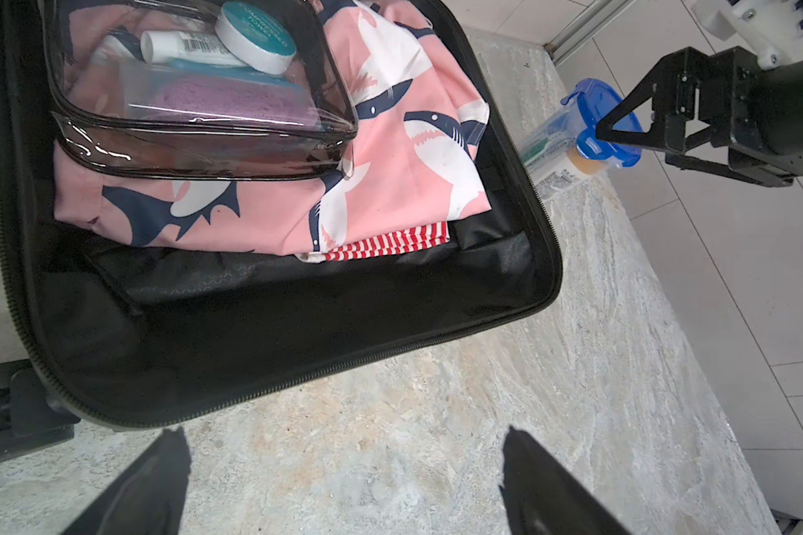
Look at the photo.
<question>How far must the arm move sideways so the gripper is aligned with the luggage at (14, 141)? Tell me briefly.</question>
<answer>From here, 6.0 inches to the left.</answer>
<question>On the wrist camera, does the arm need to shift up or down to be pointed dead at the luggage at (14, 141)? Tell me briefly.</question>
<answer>In the picture, up.</answer>
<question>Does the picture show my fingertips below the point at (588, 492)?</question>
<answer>No.</answer>
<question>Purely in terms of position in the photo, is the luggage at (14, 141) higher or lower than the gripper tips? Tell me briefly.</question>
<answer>The luggage at (14, 141) is higher in the photo.</answer>
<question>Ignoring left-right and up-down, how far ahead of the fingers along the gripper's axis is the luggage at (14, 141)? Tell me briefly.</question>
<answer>5.0 inches ahead.</answer>
